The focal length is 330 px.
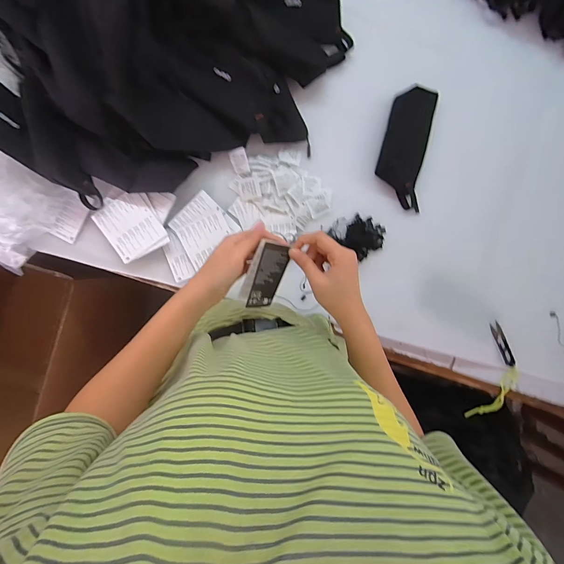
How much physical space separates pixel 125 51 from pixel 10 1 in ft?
0.54

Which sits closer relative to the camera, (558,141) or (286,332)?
(286,332)

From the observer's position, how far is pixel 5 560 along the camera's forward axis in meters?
0.17

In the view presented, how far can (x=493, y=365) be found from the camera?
0.66m

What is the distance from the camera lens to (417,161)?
61.4cm

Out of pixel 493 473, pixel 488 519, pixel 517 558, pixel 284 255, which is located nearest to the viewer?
pixel 517 558

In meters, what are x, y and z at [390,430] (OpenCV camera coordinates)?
(0.091, 0.125, 0.273)

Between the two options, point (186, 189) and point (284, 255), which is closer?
point (284, 255)

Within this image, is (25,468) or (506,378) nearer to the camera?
(25,468)

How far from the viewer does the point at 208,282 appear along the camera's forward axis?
0.38 metres

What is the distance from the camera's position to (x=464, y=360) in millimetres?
662

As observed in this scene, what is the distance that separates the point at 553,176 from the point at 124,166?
33.30 inches

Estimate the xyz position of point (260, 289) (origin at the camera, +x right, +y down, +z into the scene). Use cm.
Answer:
(-2.7, 1.0, 42.0)

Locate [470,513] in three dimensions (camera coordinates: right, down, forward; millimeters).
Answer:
(139, 171, 240)

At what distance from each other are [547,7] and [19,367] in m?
2.08

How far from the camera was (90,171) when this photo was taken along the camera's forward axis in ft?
1.75

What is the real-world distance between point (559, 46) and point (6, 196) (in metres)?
1.04

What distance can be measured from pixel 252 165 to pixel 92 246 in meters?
0.33

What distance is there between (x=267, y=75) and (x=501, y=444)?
97.6 cm

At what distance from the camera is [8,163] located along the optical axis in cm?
49.9

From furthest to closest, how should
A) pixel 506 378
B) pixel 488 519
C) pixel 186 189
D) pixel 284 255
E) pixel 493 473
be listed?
pixel 493 473 → pixel 506 378 → pixel 186 189 → pixel 284 255 → pixel 488 519

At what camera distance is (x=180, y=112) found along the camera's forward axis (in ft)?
1.75

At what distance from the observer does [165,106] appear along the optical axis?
51.5 centimetres
